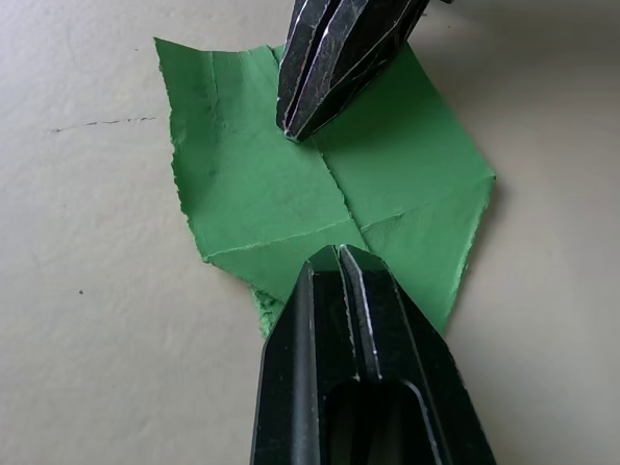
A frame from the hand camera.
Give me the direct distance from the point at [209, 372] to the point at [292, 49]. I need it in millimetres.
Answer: Roughly 88mm in a straight line.
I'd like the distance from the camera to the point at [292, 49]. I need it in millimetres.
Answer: About 114mm from the camera.
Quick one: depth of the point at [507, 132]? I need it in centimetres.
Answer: It's roughly 12.4cm from the lens.
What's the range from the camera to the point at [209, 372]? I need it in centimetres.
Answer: Roughly 9.6cm from the viewpoint.
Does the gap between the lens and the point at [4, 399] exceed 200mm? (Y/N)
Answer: N
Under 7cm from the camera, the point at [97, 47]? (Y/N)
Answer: N
